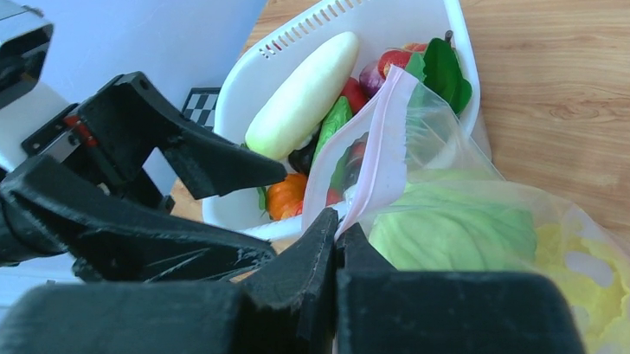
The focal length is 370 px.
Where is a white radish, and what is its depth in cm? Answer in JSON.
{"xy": [302, 97], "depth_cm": 45.7}
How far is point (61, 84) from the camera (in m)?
0.660
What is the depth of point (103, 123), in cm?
21.3
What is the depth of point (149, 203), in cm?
24.6
